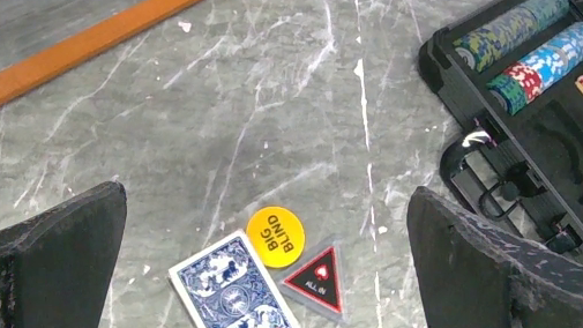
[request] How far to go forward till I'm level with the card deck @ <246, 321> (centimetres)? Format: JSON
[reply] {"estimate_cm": 4.2}
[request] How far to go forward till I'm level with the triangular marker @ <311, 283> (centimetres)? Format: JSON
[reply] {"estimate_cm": 7.9}
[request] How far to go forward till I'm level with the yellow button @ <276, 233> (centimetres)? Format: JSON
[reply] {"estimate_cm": 11.4}
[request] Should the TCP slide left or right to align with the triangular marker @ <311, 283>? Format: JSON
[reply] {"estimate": "right"}
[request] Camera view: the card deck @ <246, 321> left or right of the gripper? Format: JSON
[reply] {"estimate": "left"}
